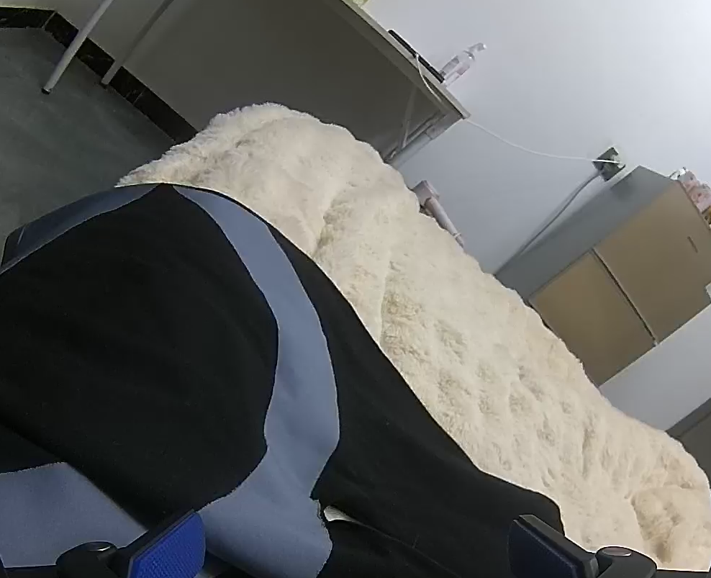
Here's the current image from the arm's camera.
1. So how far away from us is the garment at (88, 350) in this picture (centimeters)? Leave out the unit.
20.0
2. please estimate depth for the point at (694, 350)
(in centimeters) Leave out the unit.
181.3
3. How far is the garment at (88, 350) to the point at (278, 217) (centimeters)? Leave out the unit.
22.8
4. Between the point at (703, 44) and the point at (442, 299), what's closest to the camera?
point at (442, 299)
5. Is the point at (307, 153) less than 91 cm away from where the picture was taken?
Yes.
